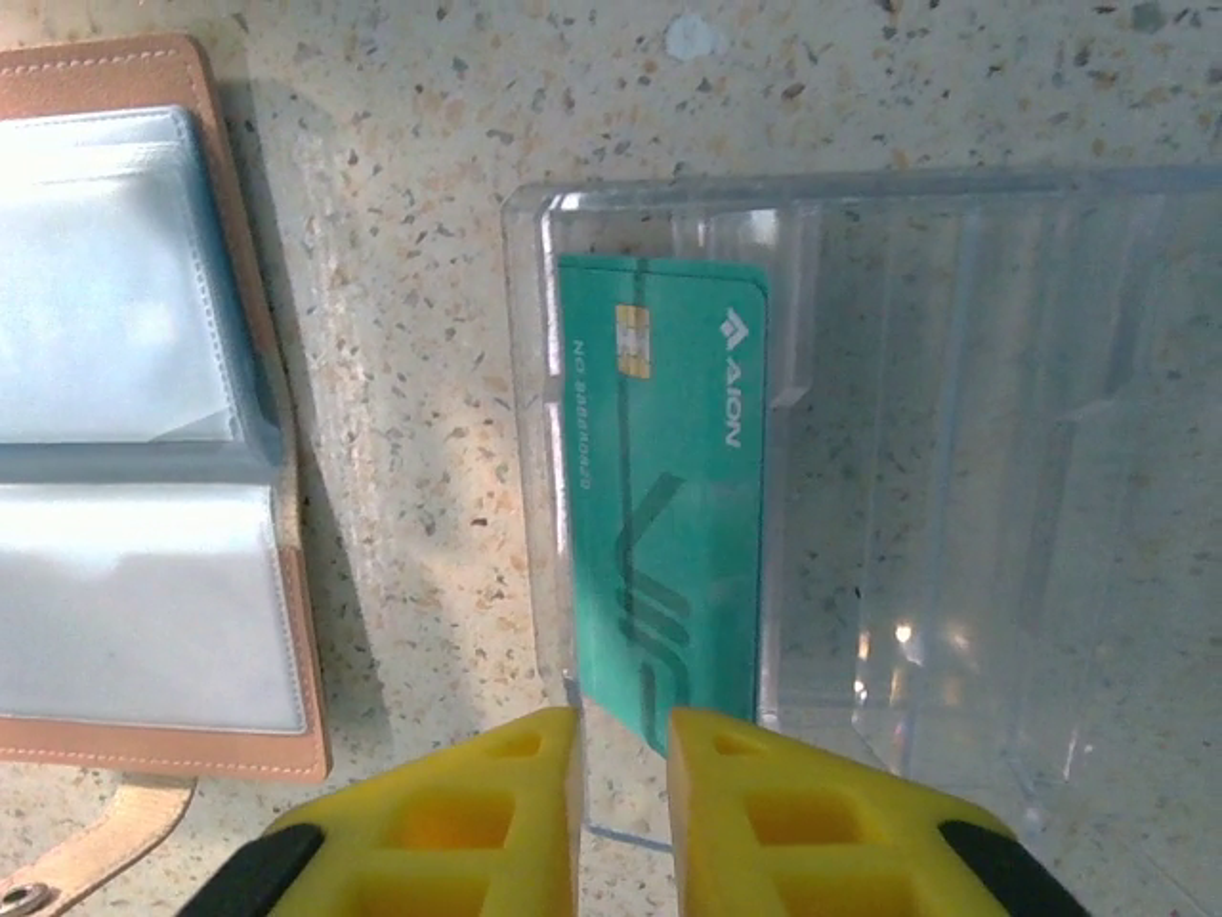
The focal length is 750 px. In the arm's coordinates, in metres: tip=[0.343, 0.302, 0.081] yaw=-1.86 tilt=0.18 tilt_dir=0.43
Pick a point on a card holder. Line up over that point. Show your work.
Card holder: pixel (155, 602)
Going straight down, the gripper lands at: (647, 612)
Gap right in the image ≈ -0.114 m
Gap up in the image ≈ -0.018 m
Image right, in the arm's axes = (cos(yaw), sin(yaw)) = (cos(-1.86), sin(-1.86)) = (-0.285, -0.958)
Image up, in the arm's axes = (-sin(yaw), cos(yaw)) = (0.958, -0.285)
Move = gap right × image right + gap up × image up = -0.114 × (-0.285, -0.958) + (-0.018) × (0.958, -0.285) = (0.015, 0.114) m
New position = tip + move = (0.343, 0.302) + (0.015, 0.114) = (0.358, 0.416) m
Distance to move = √(0.015² + 0.114²) = 0.115 m
Lined up to begin with (within 0.02 m)? 0.115 ≥ 0.02, so no
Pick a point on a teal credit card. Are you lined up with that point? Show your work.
Teal credit card: pixel (663, 335)
Going straight down, the gripper lands at: (647, 612)
Gap right in the image ≈ 0.002 m
Gap up in the image ≈ 0.045 m
Image right, in the arm's axes = (cos(yaw), sin(yaw)) = (cos(-1.86), sin(-1.86)) = (-0.285, -0.958)
Image up, in the arm's axes = (-sin(yaw), cos(yaw)) = (0.958, -0.285)
Move = gap right × image right + gap up × image up = 0.002 × (-0.285, -0.958) + 0.045 × (0.958, -0.285) = (0.043, -0.015) m
New position = tip + move = (0.343, 0.302) + (0.043, -0.015) = (0.386, 0.287) m
Distance to move = √(0.043² + (-0.015)²) = 0.046 m
Lined up (within 0.02 m)? 0.046 ≥ 0.02, so no
